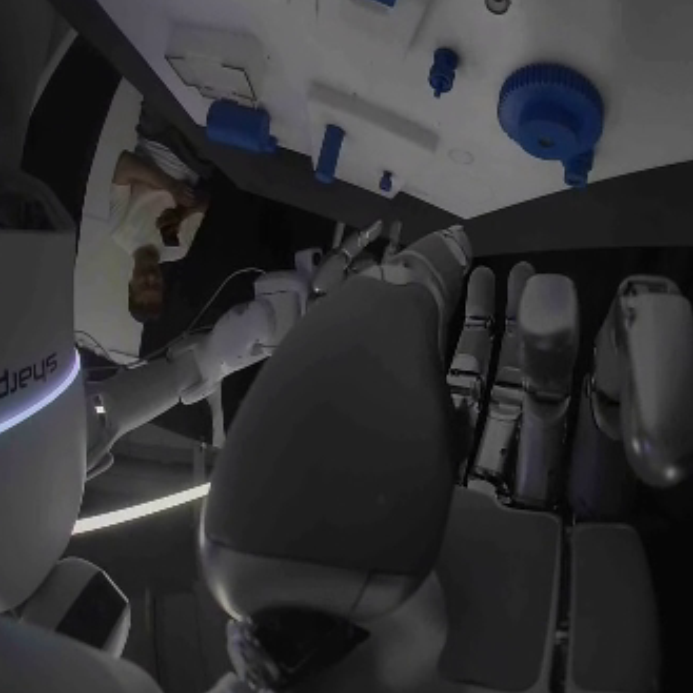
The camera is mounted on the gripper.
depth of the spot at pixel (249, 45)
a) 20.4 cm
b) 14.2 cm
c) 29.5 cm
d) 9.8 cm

b) 14.2 cm

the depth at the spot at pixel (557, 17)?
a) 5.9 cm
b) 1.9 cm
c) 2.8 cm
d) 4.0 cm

a) 5.9 cm

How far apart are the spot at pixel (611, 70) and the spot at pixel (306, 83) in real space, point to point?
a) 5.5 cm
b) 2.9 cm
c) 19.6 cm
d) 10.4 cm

c) 19.6 cm

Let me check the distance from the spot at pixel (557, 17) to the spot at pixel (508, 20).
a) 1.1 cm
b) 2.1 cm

b) 2.1 cm

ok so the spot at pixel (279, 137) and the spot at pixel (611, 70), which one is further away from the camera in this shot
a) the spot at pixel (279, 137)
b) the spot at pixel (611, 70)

a) the spot at pixel (279, 137)

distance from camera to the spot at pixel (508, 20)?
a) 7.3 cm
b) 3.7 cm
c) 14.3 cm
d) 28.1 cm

a) 7.3 cm

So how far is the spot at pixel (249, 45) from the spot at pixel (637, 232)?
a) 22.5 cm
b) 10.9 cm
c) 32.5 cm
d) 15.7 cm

c) 32.5 cm

